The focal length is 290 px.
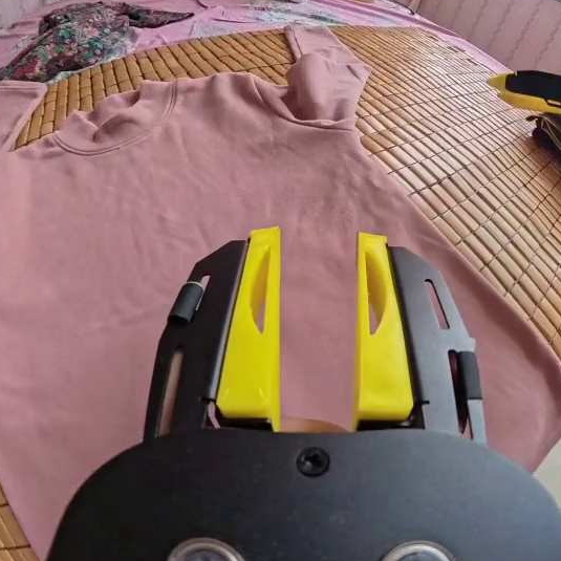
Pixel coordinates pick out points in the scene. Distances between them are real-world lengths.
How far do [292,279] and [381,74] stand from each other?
51.1 centimetres

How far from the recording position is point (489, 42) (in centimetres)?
97.5

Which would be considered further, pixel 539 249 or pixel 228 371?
pixel 539 249

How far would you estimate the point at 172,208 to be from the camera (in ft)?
0.98

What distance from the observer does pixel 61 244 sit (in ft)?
0.90

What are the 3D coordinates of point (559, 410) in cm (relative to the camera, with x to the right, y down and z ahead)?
(28.5, 15.8, 20.9)

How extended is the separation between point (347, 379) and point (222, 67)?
21.58 inches

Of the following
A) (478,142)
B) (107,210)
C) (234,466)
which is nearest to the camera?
(234,466)

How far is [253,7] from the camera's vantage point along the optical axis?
65.5 centimetres

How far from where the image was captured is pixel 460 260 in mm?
277

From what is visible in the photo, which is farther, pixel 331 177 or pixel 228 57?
pixel 228 57

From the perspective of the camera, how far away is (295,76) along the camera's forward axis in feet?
1.24

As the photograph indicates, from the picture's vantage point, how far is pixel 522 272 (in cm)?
29.5

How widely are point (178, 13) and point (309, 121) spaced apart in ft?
2.36

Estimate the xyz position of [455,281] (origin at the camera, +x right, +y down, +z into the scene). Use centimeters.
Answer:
(18.2, 0.6, 27.4)

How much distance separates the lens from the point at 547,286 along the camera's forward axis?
285 millimetres

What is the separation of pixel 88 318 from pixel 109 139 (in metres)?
0.24

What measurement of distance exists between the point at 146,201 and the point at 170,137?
107 mm

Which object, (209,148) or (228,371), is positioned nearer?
(228,371)

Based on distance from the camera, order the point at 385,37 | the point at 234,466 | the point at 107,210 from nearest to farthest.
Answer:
1. the point at 234,466
2. the point at 107,210
3. the point at 385,37

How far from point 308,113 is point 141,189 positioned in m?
0.24

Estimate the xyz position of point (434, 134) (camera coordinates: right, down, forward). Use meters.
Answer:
(0.254, -0.238, 0.402)

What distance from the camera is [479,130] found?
42.8cm
